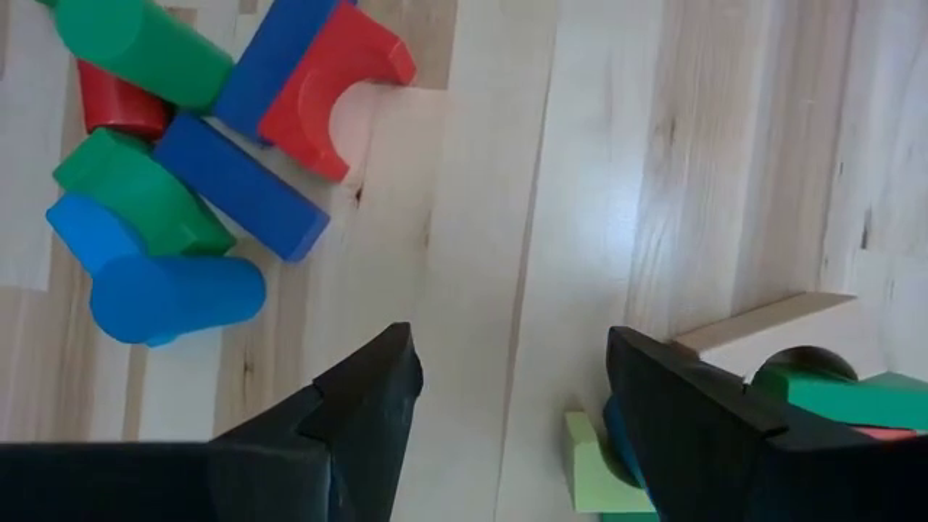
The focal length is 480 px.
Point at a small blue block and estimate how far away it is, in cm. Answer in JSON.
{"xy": [208, 161], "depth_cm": 19.6}
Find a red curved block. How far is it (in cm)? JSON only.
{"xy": [355, 52], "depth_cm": 18.1}
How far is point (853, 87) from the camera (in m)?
0.193
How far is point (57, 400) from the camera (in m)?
0.220
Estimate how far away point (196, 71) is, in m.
0.182
